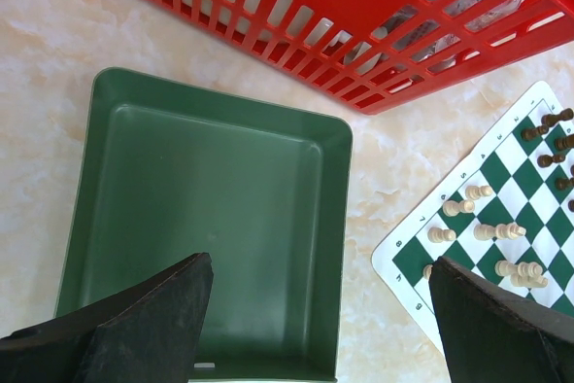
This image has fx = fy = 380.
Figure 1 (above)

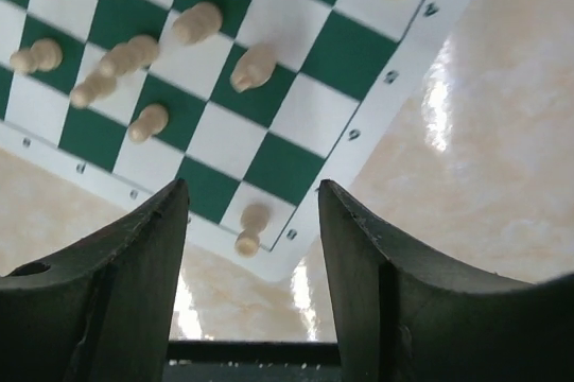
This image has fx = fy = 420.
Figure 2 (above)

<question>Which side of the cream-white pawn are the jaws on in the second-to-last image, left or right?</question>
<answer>Left.</answer>
